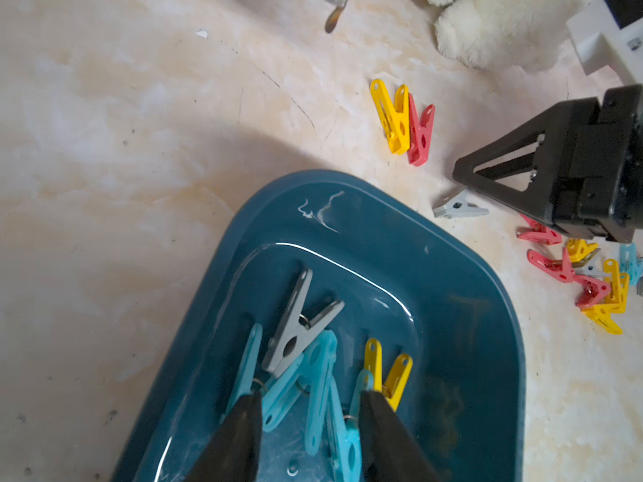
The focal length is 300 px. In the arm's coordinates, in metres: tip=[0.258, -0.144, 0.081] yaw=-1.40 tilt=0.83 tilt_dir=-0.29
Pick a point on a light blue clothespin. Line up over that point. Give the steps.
Light blue clothespin: pixel (311, 368)
Going straight down, the gripper lands at: (256, 378)
Offset right in the image ≈ 0.028 m
Offset up in the image ≈ 0.002 m
Image right, in the arm's axes = (cos(yaw), sin(yaw)) = (cos(-1.40), sin(-1.40)) = (0.170, -0.985)
Image up, in the arm's axes = (-sin(yaw), cos(yaw)) = (0.985, 0.170)
Move = offset right × image right + offset up × image up = 0.028 × (0.170, -0.985) + 0.002 × (0.985, 0.170) = (0.007, -0.027) m
New position = tip + move = (0.258, -0.144) + (0.007, -0.027) = (0.265, -0.171) m
Distance to move = √(0.007² + (-0.027)²) = 0.028 m
Lined up before the move (within 0.02 m)? 0.028 ≥ 0.02, so no
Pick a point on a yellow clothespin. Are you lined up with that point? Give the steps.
Yellow clothespin: pixel (394, 116)
Going straight down, the gripper lands at: (256, 378)
Offset right in the image ≈ 0.098 m
Offset up in the image ≈ 0.166 m
Image right, in the arm's axes = (cos(yaw), sin(yaw)) = (cos(-1.40), sin(-1.40)) = (0.170, -0.985)
Image up, in the arm's axes = (-sin(yaw), cos(yaw)) = (0.985, 0.170)
Move = offset right × image right + offset up × image up = 0.098 × (0.170, -0.985) + 0.166 × (0.985, 0.170) = (0.180, -0.068) m
New position = tip + move = (0.258, -0.144) + (0.180, -0.068) = (0.438, -0.212) m
Distance to move = √(0.180² + (-0.068)²) = 0.192 m
Lined up (within 0.02 m)? 0.192 ≥ 0.02, so no
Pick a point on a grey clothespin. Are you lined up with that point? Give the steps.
Grey clothespin: pixel (453, 208)
Going straight down, the gripper lands at: (256, 378)
Offset right in the image ≈ 0.154 m
Offset up in the image ≈ 0.106 m
Image right, in the arm's axes = (cos(yaw), sin(yaw)) = (cos(-1.40), sin(-1.40)) = (0.170, -0.985)
Image up, in the arm's axes = (-sin(yaw), cos(yaw)) = (0.985, 0.170)
Move = offset right × image right + offset up × image up = 0.154 × (0.170, -0.985) + 0.106 × (0.985, 0.170) = (0.131, -0.134) m
New position = tip + move = (0.258, -0.144) + (0.131, -0.134) = (0.389, -0.278) m
Distance to move = √(0.131² + (-0.134)²) = 0.187 m
Lined up (within 0.02 m)? 0.187 ≥ 0.02, so no
